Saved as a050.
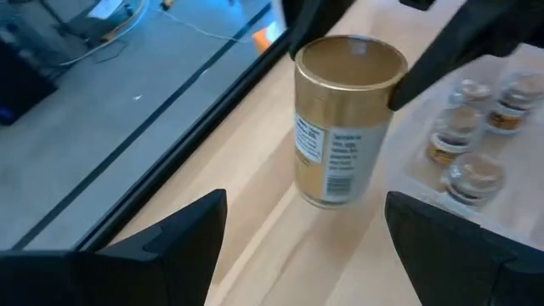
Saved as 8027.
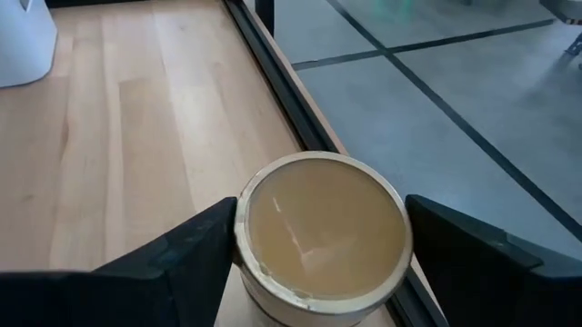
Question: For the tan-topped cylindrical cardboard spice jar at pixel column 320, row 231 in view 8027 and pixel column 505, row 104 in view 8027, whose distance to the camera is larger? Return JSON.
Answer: {"result": "pixel column 505, row 104 in view 8027"}

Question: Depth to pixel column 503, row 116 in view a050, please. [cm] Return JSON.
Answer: {"result_cm": 28.0}

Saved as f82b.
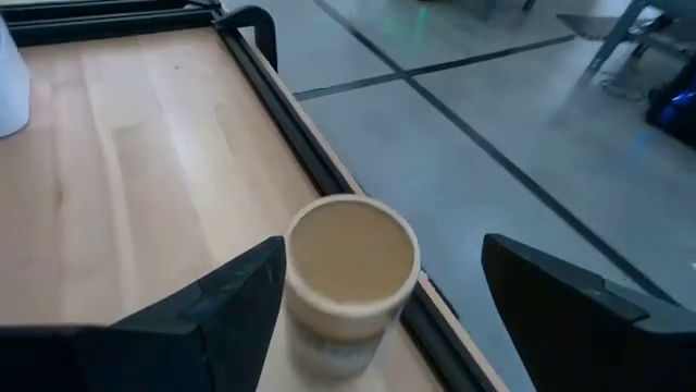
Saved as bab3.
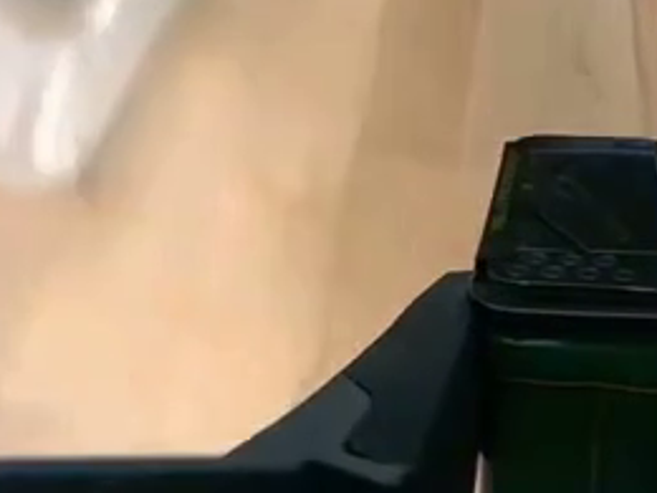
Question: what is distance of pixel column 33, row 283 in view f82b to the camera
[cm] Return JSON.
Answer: {"result_cm": 23.5}

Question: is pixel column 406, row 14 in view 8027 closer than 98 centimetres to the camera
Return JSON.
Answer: {"result": false}

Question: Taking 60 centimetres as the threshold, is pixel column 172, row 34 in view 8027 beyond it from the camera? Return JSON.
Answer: {"result": false}

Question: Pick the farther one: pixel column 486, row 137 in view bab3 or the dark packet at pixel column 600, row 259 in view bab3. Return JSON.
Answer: {"result": "pixel column 486, row 137 in view bab3"}

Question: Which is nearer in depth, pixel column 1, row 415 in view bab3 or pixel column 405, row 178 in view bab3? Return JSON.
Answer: {"result": "pixel column 1, row 415 in view bab3"}

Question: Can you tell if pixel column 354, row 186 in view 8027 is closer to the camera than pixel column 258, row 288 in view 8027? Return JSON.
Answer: {"result": false}

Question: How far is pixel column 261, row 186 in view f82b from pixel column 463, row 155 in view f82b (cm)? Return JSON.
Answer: {"result_cm": 151.7}

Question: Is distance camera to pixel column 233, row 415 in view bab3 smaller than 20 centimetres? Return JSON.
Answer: {"result": false}

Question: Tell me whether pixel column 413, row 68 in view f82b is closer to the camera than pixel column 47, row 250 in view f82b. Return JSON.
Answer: {"result": false}

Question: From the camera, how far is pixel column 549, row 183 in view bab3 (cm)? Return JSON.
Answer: {"result_cm": 11.3}

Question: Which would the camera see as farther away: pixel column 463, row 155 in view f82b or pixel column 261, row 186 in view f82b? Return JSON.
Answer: {"result": "pixel column 463, row 155 in view f82b"}

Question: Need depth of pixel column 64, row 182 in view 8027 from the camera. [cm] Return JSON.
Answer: {"result_cm": 22.7}

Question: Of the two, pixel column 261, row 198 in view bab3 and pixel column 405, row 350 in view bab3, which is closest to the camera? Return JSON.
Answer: {"result": "pixel column 405, row 350 in view bab3"}

